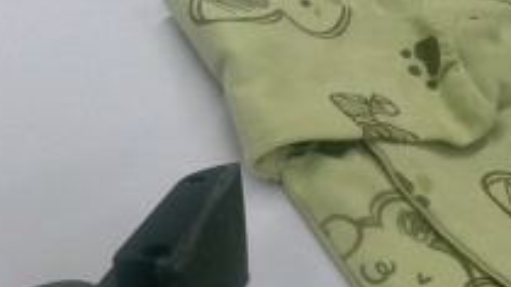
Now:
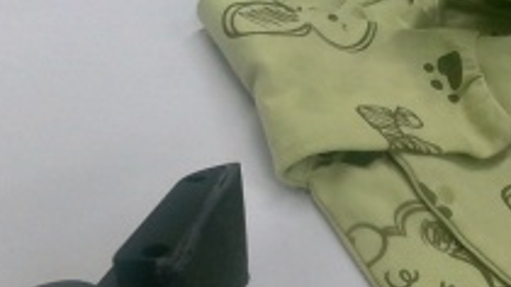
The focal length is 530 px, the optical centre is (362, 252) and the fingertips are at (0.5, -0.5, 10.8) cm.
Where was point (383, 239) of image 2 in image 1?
[358, 231]
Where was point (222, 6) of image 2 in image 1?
out of view
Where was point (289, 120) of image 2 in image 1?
[259, 110]
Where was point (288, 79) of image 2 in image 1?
[258, 66]
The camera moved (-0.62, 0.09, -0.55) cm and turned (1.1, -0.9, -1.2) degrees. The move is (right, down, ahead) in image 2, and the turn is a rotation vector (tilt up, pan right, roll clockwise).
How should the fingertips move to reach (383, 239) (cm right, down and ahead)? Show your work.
Match in image 1: (358, 231)
Lens distortion: small
Corrected for the turn = (358, 231) rotated by (-1.1, 0.9, 1.2) degrees = (367, 241)
Disparity in x = 367 − 383 = -16 px
Pixels from centre = 367 − 362 = 5 px
Depth = (focal length × move right − pixels from centre × move ahead) / disparity = (530 × (-0.62) − 5 × (-0.55)) / (-16) = (-328.6 − (-2.75)) / (-16) = -325.85 / (-16) = 20.4 cm
Right of the camera = (x − centre x) × depth / focal length = (383 − 362) × 20.4 / 530 = 0.8 cm
Down from the camera = (y − centre y) × depth / focal length = (239 − 252) × 20.4 / 530 = -0.5 cm
Offset = (right, down, depth) − fingertips = (0.8, -0.5, 20.4) − (0.5, -0.5, 10.8) = (0.3, 0.0, 9.6) cm
Between the fingers? no
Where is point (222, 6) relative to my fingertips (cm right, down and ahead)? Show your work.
Match in image 1: out of view, so can't triangulate
Depth ≈ 23.7 cm
Right of the camera = (x − centre x) × depth / focal length = (222 − 362) × 23.7 / 530 = -6.3 cm
Down from the camera = (y − centre y) × depth / focal length = (6 − 252) × 23.7 / 530 = -11.0 cm
Offset = (right, down, depth) − fingertips = (-6.3, -11.0, 23.7) − (0.5, -0.5, 10.8) = (-6.8, -10.5, 12.9) cm
Between the fingers? no
